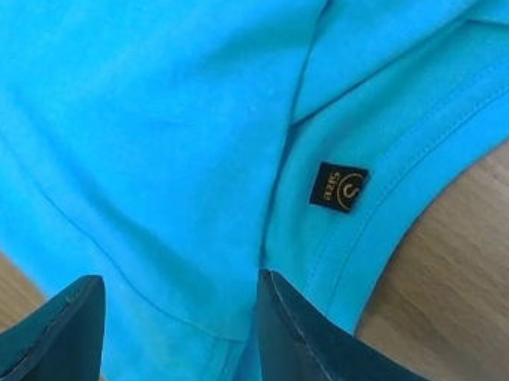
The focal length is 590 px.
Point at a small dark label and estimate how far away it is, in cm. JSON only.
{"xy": [338, 187], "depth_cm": 20.5}
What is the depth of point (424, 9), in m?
0.185
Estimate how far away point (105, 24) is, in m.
0.233
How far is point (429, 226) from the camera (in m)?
0.204
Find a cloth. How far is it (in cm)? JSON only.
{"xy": [123, 45], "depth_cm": 22.9}
